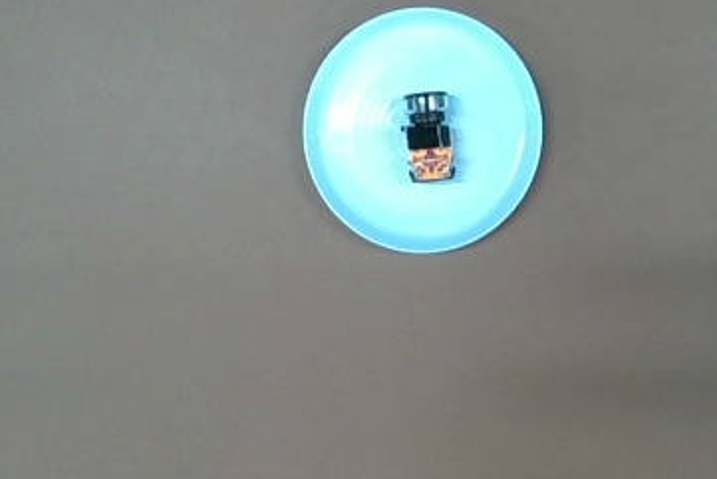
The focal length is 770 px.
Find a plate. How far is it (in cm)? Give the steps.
Pixel: (414, 48)
Edge pixels: (423, 8), (423, 253)
Apparent span = 253 - 8 = 245 px
Actual span ≈ 18.6 cm
Distance from the camera = focal length × actual span / apparent span = 770 × 18.6 / 245 = 58.5 cm
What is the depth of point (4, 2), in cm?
60.7
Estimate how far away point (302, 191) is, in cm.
62.5
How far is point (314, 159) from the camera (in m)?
0.605
